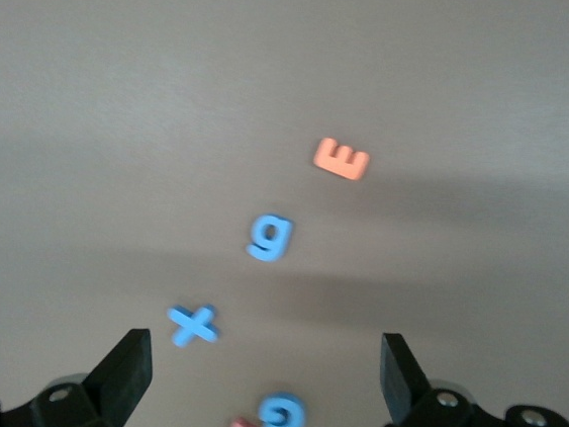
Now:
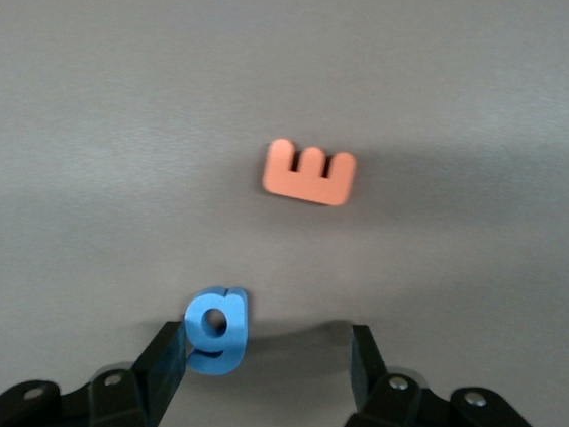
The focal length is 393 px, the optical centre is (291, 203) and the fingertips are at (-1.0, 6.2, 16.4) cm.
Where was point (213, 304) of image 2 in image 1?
[271, 222]
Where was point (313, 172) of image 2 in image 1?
[343, 159]
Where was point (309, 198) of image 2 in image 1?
[338, 173]
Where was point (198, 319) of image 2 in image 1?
[260, 230]
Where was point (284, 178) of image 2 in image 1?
[326, 159]
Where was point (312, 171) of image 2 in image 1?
[343, 158]
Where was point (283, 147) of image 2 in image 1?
[329, 142]
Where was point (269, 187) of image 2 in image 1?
[315, 162]
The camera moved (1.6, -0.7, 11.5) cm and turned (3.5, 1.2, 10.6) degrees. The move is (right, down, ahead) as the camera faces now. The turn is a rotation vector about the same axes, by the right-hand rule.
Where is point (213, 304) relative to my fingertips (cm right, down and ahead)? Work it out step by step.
Match in image 1: (271, 222)
Lens distortion: small
Without the rotation = (271, 222) rotated by (-3.5, -1.2, -10.6) degrees = (269, 250)
Parallax in x = 269 − 213 = 56 px
Pixels from centre = 269 − 291 = -22 px
Depth = (focal length × move right − pixels from centre × move ahead) / parallax = (393 × 1.6 − (-22) × 11.5) / 56 = (628.8 − (-253)) / 56 = 881.8 / 56 = 15.7 cm
Right of the camera = (x − centre x) × depth / focal length = (213 − 291) × 15.7 / 393 = -3.1 cm
Down from the camera = (y − centre y) × depth / focal length = (304 − 203) × 15.7 / 393 = 4.0 cm
From the fingertips = (right, down, depth) − fingertips = (-3.1, 4.0, 15.7) − (-1.0, 6.2, 16.4) = (-2.1, -2.2, -0.7) cm
Between the fingers? no
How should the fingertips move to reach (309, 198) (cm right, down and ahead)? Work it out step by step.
Match in image 1: (338, 173)
Lens distortion: small
Without the rotation = (338, 173) rotated by (-3.5, -1.2, -10.6) degrees = (325, 190)
Parallax in x = 325 − 309 = 16 px
Pixels from centre = 325 − 291 = 34 px
Depth = (focal length × move right − pixels from centre × move ahead) / parallax = (393 × 1.6 − 34 × 11.5) / 16 = (628.8 − 391) / 16 = 237.8 / 16 = 14.9 cm
Right of the camera = (x − centre x) × depth / focal length = (309 − 291) × 14.9 / 393 = 0.7 cm
Down from the camera = (y − centre y) × depth / focal length = (198 − 203) × 14.9 / 393 = -0.2 cm
From the fingertips = (right, down, depth) − fingertips = (0.7, -0.2, 14.9) − (-1.0, 6.2, 16.4) = (1.7, -6.4, -1.5) cm
Between the fingers? no
